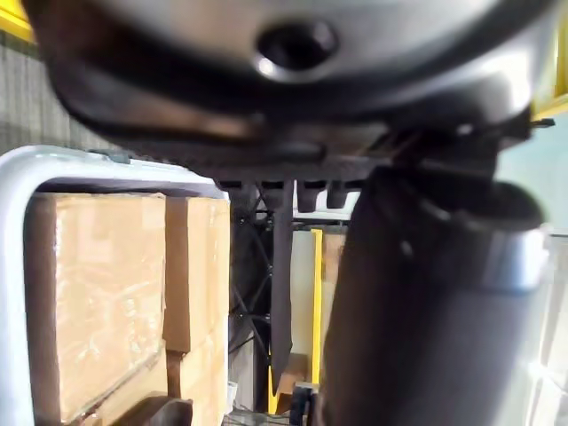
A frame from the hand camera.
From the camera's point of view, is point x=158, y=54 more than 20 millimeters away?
yes
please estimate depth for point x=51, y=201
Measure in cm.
I'd estimate 23.5 centimeters.
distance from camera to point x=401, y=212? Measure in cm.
The camera is 5.2 centimeters from point x=401, y=212.
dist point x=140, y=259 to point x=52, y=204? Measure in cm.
roughly 12.2 centimeters
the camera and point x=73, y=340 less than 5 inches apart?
no
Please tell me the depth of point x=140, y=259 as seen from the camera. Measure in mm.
Roughly 341 millimeters.
